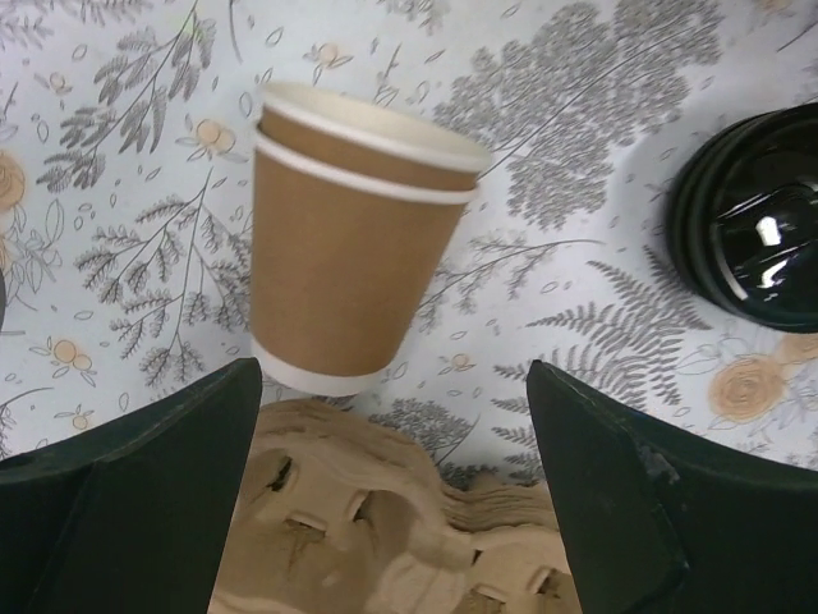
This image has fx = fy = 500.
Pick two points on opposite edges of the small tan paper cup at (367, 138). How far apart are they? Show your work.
Physical size: about 7.4 cm
Edges: (263, 107), (479, 173)
Size in pixels = sqrt((479 - 263)^2 + (173 - 107)^2) = 226 px
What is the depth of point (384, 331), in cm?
19.5
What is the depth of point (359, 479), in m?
0.204
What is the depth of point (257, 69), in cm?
21.8
